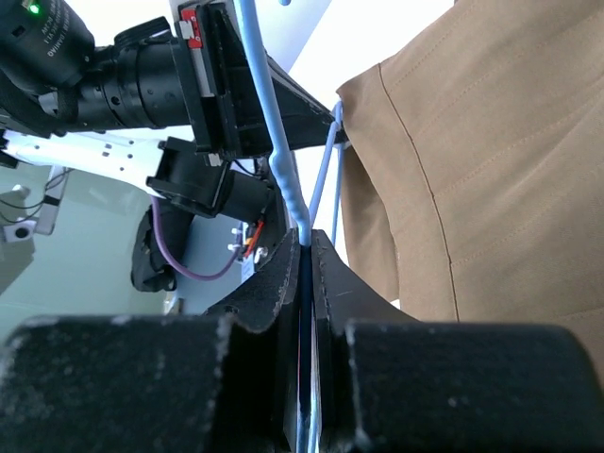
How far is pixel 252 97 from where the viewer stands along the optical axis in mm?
270

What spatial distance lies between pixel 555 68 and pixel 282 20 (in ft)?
1.758

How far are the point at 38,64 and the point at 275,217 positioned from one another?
12.70 inches

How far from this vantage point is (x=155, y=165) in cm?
44.3

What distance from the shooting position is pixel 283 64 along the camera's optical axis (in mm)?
682

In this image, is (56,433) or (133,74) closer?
(56,433)

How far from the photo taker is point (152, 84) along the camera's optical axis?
0.260 meters

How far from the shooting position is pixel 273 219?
52.0cm

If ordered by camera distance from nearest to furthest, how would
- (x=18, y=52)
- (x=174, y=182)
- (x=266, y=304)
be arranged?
1. (x=266, y=304)
2. (x=18, y=52)
3. (x=174, y=182)

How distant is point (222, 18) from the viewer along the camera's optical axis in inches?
9.45

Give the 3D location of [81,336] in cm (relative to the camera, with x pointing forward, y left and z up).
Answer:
(3.7, 2.4, -1.2)

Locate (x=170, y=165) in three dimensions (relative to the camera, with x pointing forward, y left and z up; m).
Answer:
(0.444, 0.169, 0.068)

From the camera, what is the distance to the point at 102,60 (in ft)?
0.848

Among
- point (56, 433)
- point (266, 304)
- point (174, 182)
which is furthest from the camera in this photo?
point (174, 182)

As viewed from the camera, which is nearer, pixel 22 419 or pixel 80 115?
pixel 22 419

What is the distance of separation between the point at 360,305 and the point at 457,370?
1.84 inches

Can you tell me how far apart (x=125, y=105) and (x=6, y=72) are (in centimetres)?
6.8

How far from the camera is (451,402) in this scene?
3.4 centimetres

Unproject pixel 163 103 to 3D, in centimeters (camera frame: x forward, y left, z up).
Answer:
(26.7, 10.7, 8.5)

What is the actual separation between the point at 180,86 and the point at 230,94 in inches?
1.40

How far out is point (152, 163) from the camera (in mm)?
442

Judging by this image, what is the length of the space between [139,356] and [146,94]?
269 millimetres

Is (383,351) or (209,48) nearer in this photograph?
(383,351)
